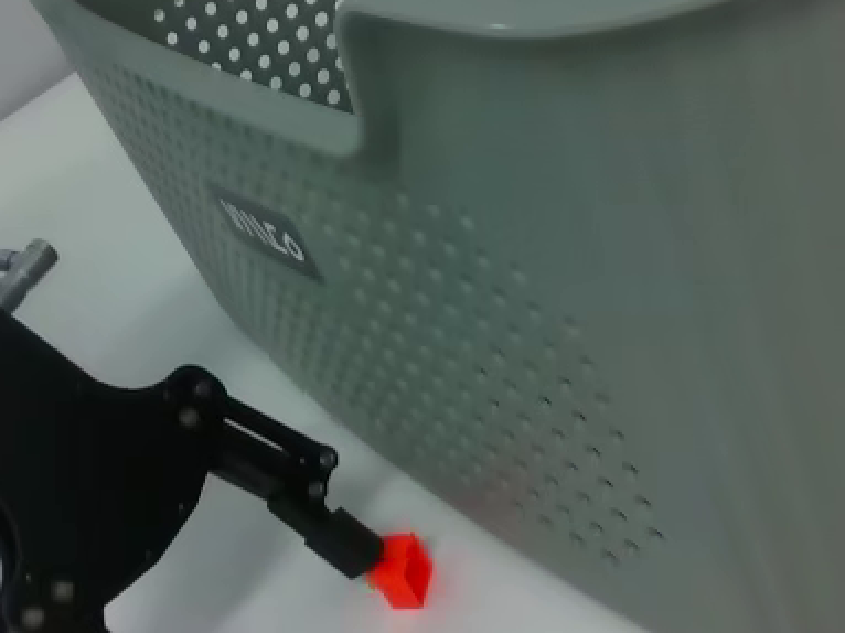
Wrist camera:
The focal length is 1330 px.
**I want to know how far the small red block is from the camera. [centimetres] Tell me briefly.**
About 37.5 cm from the camera.

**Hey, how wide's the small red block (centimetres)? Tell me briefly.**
Maybe 1.9 cm.

